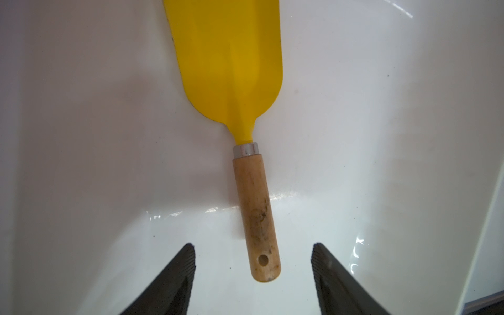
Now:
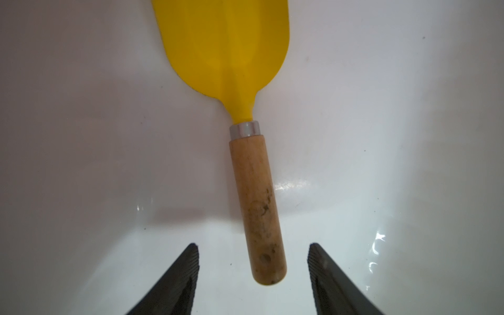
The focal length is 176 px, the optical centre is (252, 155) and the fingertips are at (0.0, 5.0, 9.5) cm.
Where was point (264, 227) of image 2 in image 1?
[262, 231]
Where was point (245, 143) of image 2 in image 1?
[247, 161]
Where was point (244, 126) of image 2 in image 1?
[246, 147]
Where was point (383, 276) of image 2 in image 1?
[363, 276]
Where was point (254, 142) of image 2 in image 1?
[254, 160]
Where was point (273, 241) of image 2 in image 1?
[270, 243]
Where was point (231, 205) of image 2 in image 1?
[231, 210]
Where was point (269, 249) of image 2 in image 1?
[266, 251]
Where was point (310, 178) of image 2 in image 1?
[300, 190]
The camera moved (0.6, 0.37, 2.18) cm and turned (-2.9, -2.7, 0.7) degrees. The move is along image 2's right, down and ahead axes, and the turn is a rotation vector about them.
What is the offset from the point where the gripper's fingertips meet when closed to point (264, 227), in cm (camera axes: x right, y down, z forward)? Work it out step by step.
Same point in image 1: (262, 231)
Lens distortion: small
Corrected for the turn = (262, 231) rotated by (2.9, 2.7, -0.7) degrees = (271, 221)
Parallax in x = 271 - 264 = 7 px, too small to triangulate
Depth ≈ 9.9 cm
Right of the camera ≈ 0.7 cm
Down from the camera ≈ 3.8 cm
Offset = (right, down, depth) - fingertips = (0.7, 3.8, 9.9) - (0.0, 5.0, 9.5) = (0.7, -1.2, 0.4) cm
Would the fingertips close on that exact spot? maybe
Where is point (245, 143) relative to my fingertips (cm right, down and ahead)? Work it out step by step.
Same point in image 1: (247, 161)
Lens distortion: small
Corrected for the turn = (247, 161) rotated by (2.9, 2.7, -0.7) degrees = (255, 152)
Parallax in x = 255 - 245 = 10 px
Pixels from centre = 255 - 252 = 3 px
Depth = (focal length * move right - pixels from centre * move ahead) / parallax = (176 * 0.6 - 3 * 2.18) / 10 = (105.6 - 6.54) / 10 = 99.06 / 10 = 9.9 cm
Right of the camera = (x - centre x) * depth / focal length = (245 - 252) * 9.9 / 176 = -0.4 cm
Down from the camera = (y - centre y) * depth / focal length = (143 - 155) * 9.9 / 176 = -0.7 cm
Offset = (right, down, depth) - fingertips = (-0.4, -0.7, 9.9) - (0.0, 5.0, 9.5) = (-0.4, -5.7, 0.4) cm
Would the fingertips close on that exact spot? no
